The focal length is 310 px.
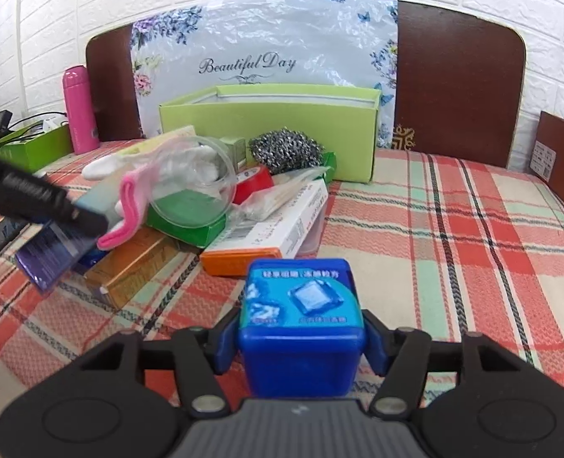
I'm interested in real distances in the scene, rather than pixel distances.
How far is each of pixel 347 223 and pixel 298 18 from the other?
33.6 centimetres

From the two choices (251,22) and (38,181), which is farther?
(251,22)

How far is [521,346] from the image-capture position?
152 mm

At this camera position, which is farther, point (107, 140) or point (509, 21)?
point (107, 140)

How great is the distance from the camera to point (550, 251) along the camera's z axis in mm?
226

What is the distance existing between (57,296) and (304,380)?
21.6 centimetres

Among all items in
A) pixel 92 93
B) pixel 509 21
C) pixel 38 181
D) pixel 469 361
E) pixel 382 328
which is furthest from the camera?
pixel 92 93

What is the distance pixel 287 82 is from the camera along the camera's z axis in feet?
1.483

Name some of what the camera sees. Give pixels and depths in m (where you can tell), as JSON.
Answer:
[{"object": "open lime-green box", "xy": [273, 127]}, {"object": "steel scourer", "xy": [285, 148], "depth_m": 0.293}, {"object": "plaid bedcover", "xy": [466, 239], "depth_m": 0.253}, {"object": "small blue square container", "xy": [301, 324], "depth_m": 0.107}]

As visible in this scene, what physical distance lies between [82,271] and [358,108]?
0.990 ft

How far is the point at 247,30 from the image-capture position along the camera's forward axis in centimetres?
42.1

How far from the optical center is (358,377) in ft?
0.490

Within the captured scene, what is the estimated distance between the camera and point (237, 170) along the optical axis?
1.035 feet

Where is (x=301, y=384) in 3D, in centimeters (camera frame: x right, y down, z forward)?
(0.7, 6.1, 11.2)

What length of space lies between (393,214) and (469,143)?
0.825 feet

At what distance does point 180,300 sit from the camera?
203 mm

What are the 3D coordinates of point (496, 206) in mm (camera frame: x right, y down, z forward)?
(247, -29, 297)

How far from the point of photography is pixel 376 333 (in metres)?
0.101
